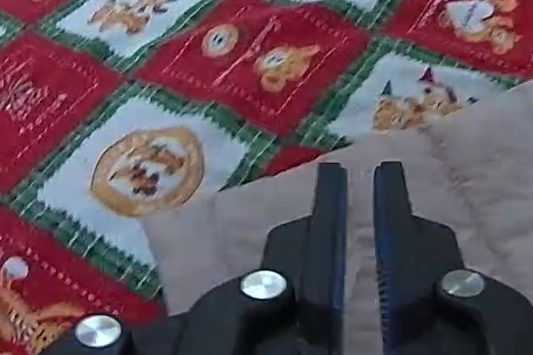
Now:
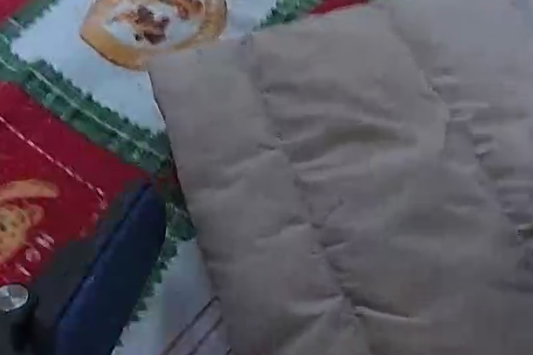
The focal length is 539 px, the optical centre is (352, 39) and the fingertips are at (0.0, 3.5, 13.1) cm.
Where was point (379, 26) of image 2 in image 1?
[317, 184]
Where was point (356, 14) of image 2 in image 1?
[298, 175]
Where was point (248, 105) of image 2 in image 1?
[215, 256]
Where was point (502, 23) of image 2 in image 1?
[420, 174]
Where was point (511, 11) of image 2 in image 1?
[429, 161]
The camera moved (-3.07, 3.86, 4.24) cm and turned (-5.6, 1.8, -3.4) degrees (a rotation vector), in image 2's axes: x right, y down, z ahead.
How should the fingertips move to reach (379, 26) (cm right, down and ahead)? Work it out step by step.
In image 1: (317, 184)
Lens distortion: small
Without the rotation = (317, 184) rotated by (5.6, -1.8, 3.4) degrees = (294, 126)
Parallax in y = 126 - 26 = 100 px
Pixels from centre = 126 - 39 = 87 px
Depth = (focal length * move down - pixels from centre * move ahead) / parallax = (539 * 3.86 - 87 * 4.24) / 100 = (2080.54 - 368.88) / 100 = 1711.66 / 100 = 17.1 cm
Right of the camera = (x - centre x) * depth / focal length = (379 - 352) * 17.1 / 539 = 0.9 cm
Down from the camera = (y - centre y) * depth / focal length = (26 - 39) * 17.1 / 539 = -0.4 cm
Offset = (right, down, depth) - fingertips = (0.9, -0.4, 17.1) - (0.0, 3.5, 13.1) = (0.9, -3.9, 4.0) cm
Between the fingers? no
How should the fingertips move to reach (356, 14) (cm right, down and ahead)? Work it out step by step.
In image 1: (298, 175)
Lens distortion: small
Without the rotation = (298, 175) rotated by (5.6, -1.8, 3.4) degrees = (276, 117)
Parallax in y = 117 - 14 = 103 px
Pixels from centre = 117 - 39 = 78 px
Depth = (focal length * move down - pixels from centre * move ahead) / parallax = (539 * 3.86 - 78 * 4.24) / 103 = (2080.54 - 330.72) / 103 = 1749.82 / 103 = 17.0 cm
Right of the camera = (x - centre x) * depth / focal length = (356 - 352) * 17.0 / 539 = 0.1 cm
Down from the camera = (y - centre y) * depth / focal length = (14 - 39) * 17.0 / 539 = -0.8 cm
Offset = (right, down, depth) - fingertips = (0.1, -0.8, 17.0) - (0.0, 3.5, 13.1) = (0.1, -4.3, 3.9) cm
Between the fingers? no
